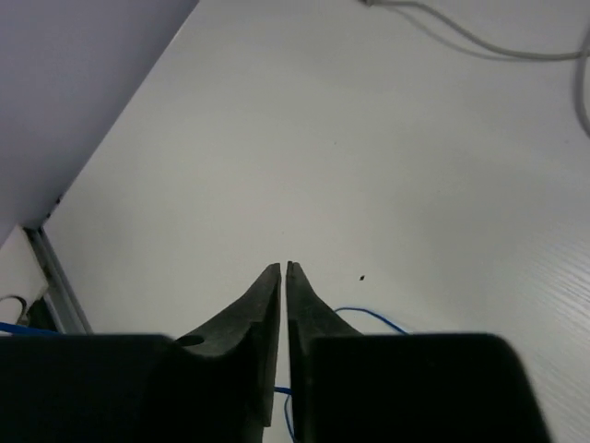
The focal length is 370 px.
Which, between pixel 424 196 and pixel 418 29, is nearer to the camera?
pixel 424 196

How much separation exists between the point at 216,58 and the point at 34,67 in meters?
0.280

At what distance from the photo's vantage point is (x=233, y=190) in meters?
0.402

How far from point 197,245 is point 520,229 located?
306 millimetres

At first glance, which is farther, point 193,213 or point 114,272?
point 114,272

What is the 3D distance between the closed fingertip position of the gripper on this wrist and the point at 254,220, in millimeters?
229

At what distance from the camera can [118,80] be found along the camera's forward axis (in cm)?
61.3

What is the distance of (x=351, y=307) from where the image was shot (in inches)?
11.55

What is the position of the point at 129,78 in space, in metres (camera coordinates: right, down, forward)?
(-0.288, -0.250, 0.622)

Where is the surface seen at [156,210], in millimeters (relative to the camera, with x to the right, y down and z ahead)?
(-177, -17, 458)

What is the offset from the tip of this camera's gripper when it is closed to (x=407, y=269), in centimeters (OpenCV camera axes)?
(9.0, 1.6, 13.2)

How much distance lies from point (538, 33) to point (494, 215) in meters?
0.157

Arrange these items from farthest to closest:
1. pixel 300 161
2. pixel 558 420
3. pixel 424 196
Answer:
pixel 300 161, pixel 424 196, pixel 558 420

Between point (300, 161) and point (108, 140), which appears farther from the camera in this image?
point (108, 140)

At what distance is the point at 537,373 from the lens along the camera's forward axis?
0.726ft

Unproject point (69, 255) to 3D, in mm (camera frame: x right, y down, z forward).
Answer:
(-331, 45, 526)

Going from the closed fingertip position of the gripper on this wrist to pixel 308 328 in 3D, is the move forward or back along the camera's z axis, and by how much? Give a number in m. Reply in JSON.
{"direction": "back", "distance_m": 0.067}

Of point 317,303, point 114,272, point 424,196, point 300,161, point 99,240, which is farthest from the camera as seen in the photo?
point 99,240

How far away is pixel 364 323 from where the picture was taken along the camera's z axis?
284 mm

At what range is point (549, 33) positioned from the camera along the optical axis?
28.5 cm

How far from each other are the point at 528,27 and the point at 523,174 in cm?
13.2

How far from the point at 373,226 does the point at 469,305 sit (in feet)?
0.313

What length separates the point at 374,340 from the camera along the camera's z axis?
3.4 cm

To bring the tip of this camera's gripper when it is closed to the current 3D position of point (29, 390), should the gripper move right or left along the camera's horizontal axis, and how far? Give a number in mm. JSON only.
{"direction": "left", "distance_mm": 18}

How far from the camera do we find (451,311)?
0.257 m

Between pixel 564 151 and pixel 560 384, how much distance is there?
6.07 inches

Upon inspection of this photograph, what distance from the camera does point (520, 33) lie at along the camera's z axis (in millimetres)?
296
